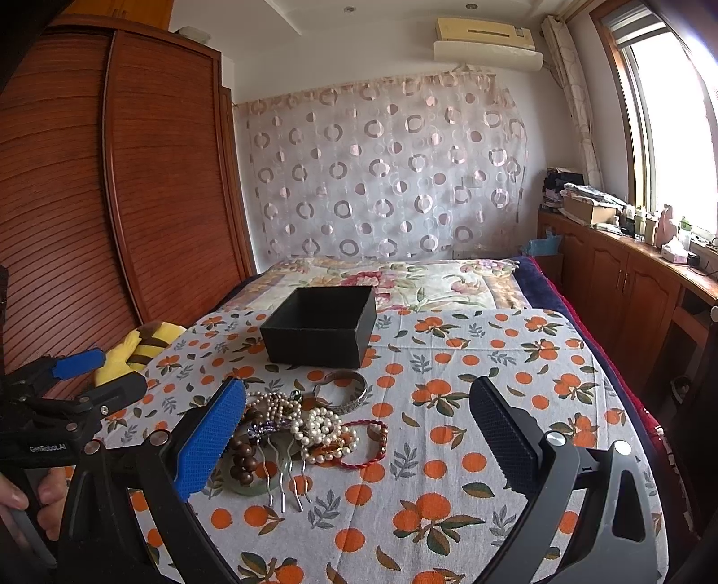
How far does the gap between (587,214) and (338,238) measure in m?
1.88

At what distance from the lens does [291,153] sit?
199.2 cm

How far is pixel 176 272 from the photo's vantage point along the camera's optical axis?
3.146ft

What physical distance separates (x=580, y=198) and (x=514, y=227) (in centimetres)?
72.2

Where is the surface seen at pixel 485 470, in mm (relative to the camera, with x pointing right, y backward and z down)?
(106, -182, 139)

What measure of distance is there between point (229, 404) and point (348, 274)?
1347 mm

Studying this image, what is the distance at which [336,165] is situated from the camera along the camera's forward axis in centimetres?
198.7

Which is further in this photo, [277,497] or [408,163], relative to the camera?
[408,163]

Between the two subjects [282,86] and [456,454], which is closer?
[456,454]

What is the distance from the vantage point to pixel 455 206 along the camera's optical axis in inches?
77.45

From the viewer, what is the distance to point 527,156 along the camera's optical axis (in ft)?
5.38

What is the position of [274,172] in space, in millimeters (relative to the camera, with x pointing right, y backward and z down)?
(-705, -2082, -1102)

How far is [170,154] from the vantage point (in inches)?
32.81

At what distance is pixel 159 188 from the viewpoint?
81.8cm

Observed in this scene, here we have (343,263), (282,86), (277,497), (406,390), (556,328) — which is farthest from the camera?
(282,86)

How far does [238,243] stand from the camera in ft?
4.57

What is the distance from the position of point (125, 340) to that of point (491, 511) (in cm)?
75.3

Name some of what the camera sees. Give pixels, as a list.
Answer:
- box (321,326)
